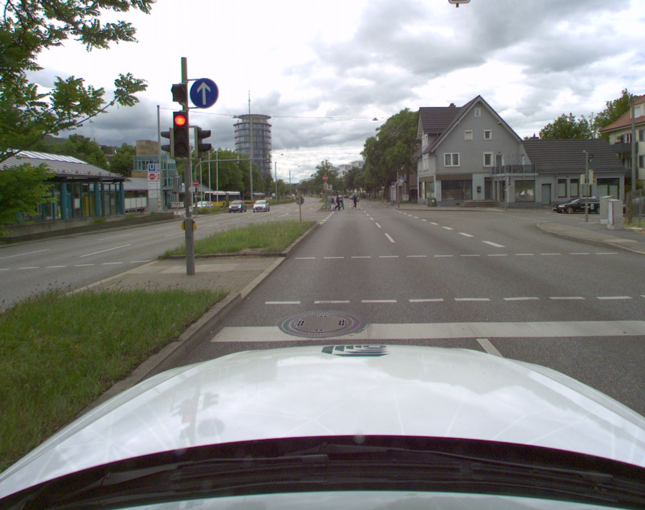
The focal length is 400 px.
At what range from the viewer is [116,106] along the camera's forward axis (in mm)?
3612

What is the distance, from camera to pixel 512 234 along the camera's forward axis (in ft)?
48.7

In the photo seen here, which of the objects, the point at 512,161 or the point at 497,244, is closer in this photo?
the point at 497,244

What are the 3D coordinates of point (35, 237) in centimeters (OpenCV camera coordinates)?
(-1323, -93, 1939)

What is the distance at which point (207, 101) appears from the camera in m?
7.56

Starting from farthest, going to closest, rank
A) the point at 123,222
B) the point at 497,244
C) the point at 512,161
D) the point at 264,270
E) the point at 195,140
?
the point at 512,161
the point at 123,222
the point at 497,244
the point at 264,270
the point at 195,140

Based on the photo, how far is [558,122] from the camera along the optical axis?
46752 millimetres

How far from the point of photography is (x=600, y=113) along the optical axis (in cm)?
5019

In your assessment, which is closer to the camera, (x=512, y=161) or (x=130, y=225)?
(x=130, y=225)

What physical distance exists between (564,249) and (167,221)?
97.6ft

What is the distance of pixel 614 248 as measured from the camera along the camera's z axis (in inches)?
411

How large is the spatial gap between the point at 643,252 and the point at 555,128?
45.7m

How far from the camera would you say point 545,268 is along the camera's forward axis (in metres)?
7.98

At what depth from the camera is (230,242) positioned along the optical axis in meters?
11.3

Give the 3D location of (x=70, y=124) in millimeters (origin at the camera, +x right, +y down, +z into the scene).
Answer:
(-2418, -1254, 3832)

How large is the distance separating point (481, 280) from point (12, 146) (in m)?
6.61

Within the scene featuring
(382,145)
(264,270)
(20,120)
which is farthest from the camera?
(382,145)

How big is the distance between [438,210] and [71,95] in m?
35.6

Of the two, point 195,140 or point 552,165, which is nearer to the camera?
point 195,140

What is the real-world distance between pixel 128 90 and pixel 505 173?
121ft

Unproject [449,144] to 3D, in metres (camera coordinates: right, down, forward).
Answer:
(14.03, -11.96, 41.39)

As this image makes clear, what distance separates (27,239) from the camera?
18998 mm

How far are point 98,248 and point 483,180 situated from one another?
125ft
